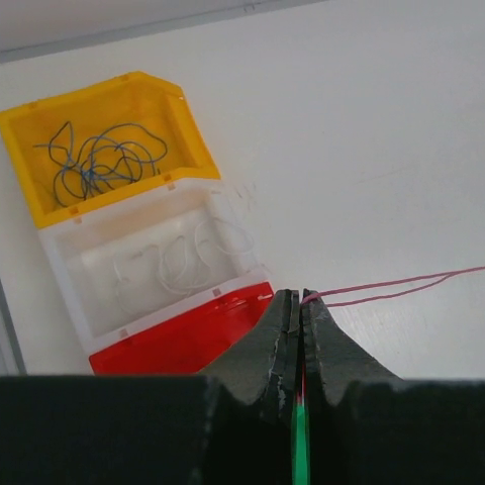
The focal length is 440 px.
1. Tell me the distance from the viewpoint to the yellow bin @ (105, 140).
49.0 cm
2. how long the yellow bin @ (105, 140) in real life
17.8 cm
